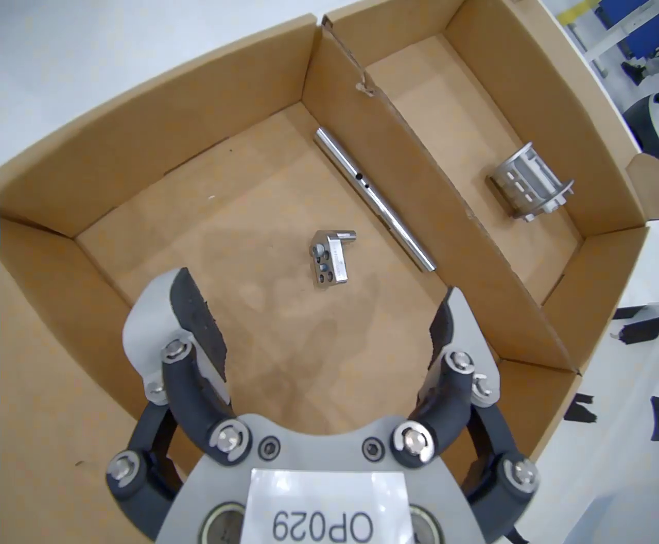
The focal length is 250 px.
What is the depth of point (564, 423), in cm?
24.5
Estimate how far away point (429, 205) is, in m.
0.182
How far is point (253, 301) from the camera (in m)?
0.181
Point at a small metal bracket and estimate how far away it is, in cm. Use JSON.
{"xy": [333, 256], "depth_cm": 17.3}
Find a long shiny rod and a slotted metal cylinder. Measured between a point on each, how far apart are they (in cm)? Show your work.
Long shiny rod: pixel (374, 197), depth: about 20.3 cm
Slotted metal cylinder: pixel (529, 183), depth: about 21.8 cm
Offset in the image plane: about 15.1 cm
Depth offset = 21.8 - 20.3 = 1.5 cm
Distance = sqrt(offset in the image plane^2 + depth offset^2) = sqrt(15.1^2 + 1.5^2) = 15.2 cm
